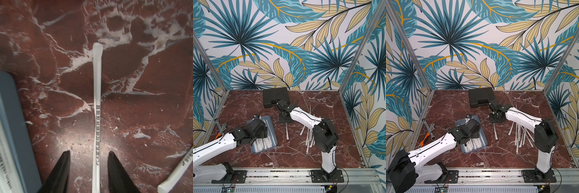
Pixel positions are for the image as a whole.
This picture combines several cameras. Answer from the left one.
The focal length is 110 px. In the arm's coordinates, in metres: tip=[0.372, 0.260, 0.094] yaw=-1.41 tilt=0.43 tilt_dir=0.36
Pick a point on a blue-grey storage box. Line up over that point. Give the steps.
Blue-grey storage box: pixel (14, 107)
Going straight down, the gripper lands at: (93, 126)
Error right in the image ≈ -0.120 m
Error up in the image ≈ 0.029 m
Image right, in the arm's axes = (cos(yaw), sin(yaw)) = (cos(-1.41), sin(-1.41)) = (0.160, -0.987)
Image up, in the arm's axes = (-sin(yaw), cos(yaw)) = (0.987, 0.160)
Move = error right * image right + error up * image up = -0.120 * (0.160, -0.987) + 0.029 * (0.987, 0.160) = (0.009, 0.123) m
Goal = tip + move = (0.372, 0.260) + (0.009, 0.123) = (0.381, 0.383) m
Length of the move = sqrt(0.009^2 + 0.123^2) = 0.123 m
Lined up before the move (within 0.02 m)? 0.123 >= 0.02, so no
